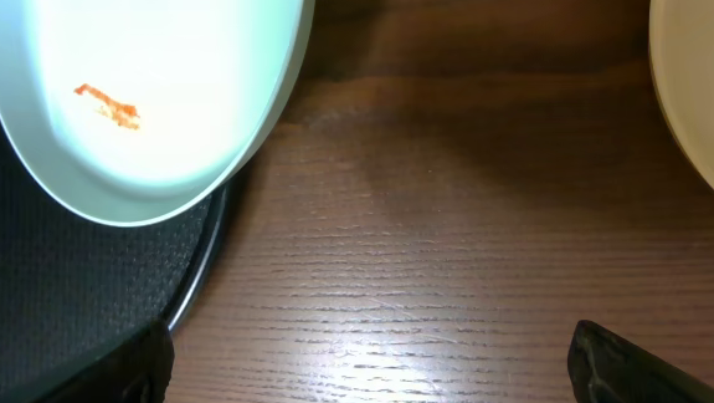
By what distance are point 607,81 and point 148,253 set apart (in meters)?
0.219

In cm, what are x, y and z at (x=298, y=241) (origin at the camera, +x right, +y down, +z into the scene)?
(-2.7, 1.9, 18.7)

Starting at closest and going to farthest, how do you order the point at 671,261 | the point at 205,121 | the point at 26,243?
the point at 671,261
the point at 205,121
the point at 26,243

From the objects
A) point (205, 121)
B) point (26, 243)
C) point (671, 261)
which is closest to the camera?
point (671, 261)

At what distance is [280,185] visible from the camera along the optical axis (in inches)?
7.40

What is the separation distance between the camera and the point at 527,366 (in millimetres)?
165

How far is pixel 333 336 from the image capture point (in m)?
0.185

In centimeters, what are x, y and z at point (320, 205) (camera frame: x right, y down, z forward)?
(-1.6, 0.2, 18.4)

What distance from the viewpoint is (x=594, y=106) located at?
156 mm

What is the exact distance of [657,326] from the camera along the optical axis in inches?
6.04

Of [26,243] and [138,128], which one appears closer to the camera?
[138,128]

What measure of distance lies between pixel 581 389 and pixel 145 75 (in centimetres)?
20.7

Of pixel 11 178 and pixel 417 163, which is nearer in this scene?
pixel 417 163

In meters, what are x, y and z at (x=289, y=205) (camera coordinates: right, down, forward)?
(-0.031, 0.002, 0.187)

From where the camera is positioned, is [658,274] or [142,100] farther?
[142,100]

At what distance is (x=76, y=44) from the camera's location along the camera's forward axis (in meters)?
0.199

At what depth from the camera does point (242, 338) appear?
0.196 m

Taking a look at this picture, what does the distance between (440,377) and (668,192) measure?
11.8cm

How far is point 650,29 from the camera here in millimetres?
138

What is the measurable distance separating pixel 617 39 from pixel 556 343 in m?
0.123

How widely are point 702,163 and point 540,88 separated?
2.41 inches

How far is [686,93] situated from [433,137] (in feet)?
0.301

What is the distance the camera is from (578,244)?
15.9 centimetres
